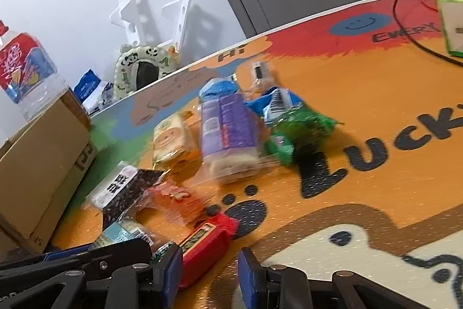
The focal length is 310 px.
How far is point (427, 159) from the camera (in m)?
0.159
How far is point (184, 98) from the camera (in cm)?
43.3
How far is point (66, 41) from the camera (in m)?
1.873
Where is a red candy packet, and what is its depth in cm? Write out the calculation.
Location: (203, 252)
Endpoints: (190, 235), (216, 262)
Apparent size = √((216 - 190)² + (262 - 235)²) = 37 px
Physical size ≈ 2.3 cm
Depth = focal length × physical size / apparent size = 310 × 2.3 / 37 = 19.3 cm
